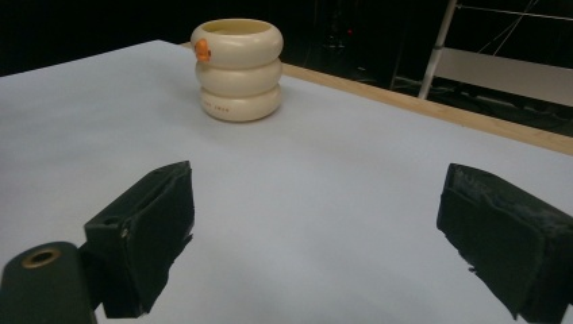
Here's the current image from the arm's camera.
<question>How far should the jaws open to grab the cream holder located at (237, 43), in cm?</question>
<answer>It measures about 10 cm.</answer>
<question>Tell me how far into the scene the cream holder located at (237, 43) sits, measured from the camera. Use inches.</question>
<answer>Roughly 12 in.</answer>
